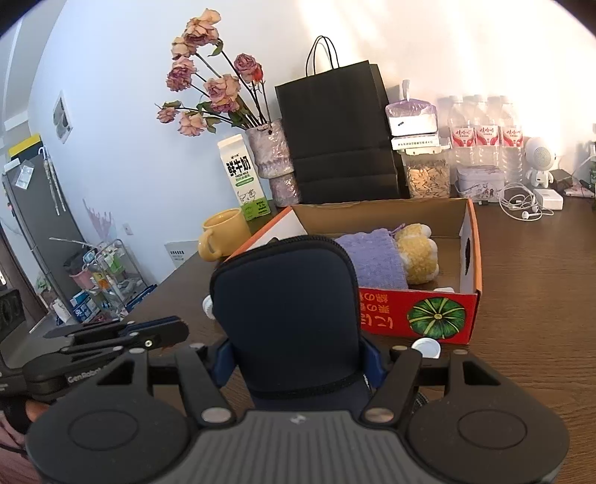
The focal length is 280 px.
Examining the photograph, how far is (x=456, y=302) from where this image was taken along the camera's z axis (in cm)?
21.6

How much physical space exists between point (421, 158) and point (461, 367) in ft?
1.820

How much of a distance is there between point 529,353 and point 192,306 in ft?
1.639

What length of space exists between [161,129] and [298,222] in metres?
0.847

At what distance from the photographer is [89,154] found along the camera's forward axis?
1303mm

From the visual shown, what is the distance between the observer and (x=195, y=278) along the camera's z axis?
55.2cm

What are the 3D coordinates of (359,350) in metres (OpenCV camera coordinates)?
(0.026, 0.035, 0.113)

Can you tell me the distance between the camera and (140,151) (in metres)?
1.072

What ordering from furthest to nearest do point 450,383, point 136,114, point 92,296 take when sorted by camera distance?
point 92,296, point 136,114, point 450,383

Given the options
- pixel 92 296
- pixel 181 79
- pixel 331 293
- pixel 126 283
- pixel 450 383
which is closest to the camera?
pixel 450 383

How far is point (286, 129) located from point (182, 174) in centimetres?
61.3

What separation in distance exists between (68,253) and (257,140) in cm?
251.6

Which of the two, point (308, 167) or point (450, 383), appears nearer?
point (450, 383)

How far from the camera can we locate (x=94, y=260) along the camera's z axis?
5.207 feet

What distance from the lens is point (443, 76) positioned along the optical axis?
1.523 ft

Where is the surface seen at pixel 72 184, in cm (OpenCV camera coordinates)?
(-191.3, -71.1, 166.9)

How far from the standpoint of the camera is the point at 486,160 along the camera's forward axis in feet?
1.621

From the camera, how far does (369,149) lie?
0.559 metres

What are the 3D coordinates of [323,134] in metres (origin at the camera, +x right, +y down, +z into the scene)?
(0.057, -0.313, 0.593)

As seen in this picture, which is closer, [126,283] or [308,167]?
[308,167]

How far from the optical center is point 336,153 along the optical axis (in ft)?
1.985

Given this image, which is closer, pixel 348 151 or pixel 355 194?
pixel 348 151

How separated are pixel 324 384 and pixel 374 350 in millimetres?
28
